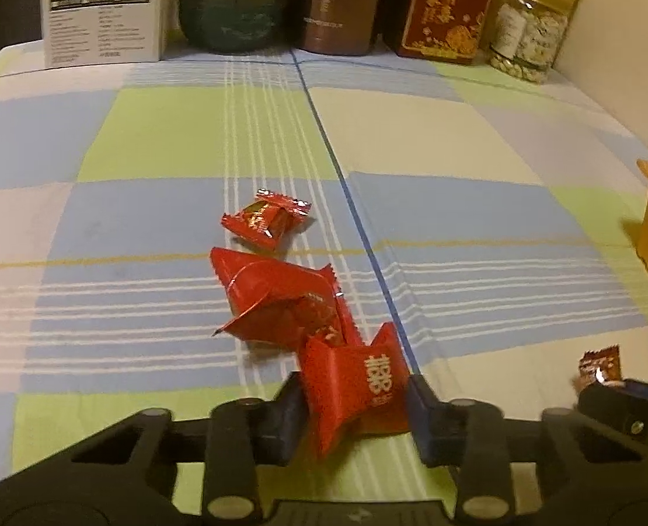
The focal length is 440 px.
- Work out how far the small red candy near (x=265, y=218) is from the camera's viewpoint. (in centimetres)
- 22.2 centimetres
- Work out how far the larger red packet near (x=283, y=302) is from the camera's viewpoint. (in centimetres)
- 16.5 centimetres
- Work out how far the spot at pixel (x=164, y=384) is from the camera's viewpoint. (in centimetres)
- 16.5 centimetres
